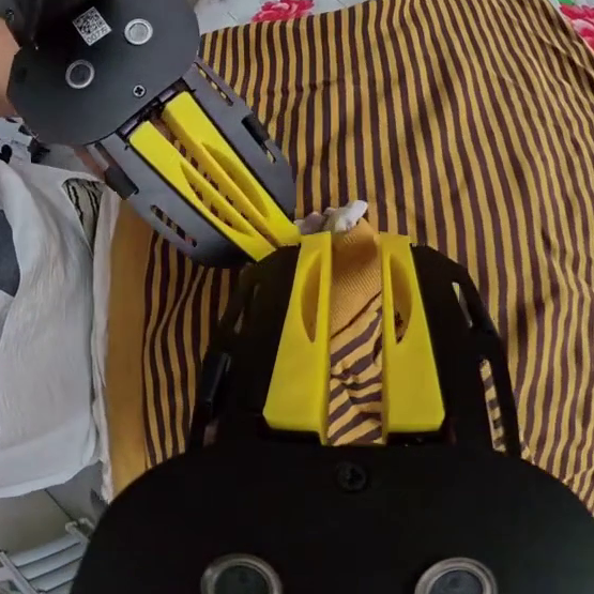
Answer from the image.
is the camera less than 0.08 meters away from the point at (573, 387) no
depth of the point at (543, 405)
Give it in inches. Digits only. 5.7
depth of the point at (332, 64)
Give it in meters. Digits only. 0.193
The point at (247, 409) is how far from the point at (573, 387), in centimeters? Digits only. 20.4
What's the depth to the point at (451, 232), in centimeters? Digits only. 16.6
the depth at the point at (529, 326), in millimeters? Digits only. 147
